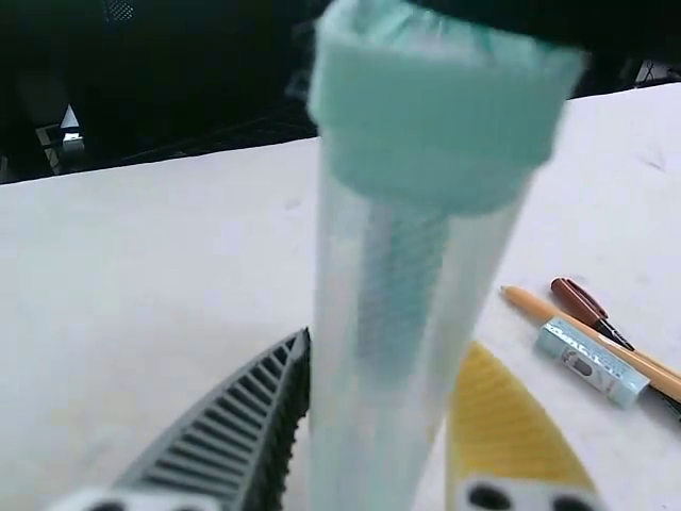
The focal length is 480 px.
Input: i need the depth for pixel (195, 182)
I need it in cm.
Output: 45.4 centimetres
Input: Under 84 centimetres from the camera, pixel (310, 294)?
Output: yep
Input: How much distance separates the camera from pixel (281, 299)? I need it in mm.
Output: 337 millimetres
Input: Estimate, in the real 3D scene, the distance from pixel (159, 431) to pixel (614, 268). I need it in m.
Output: 0.331 metres
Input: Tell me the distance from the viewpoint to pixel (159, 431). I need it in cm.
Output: 26.1 centimetres
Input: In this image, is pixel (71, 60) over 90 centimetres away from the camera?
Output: nope
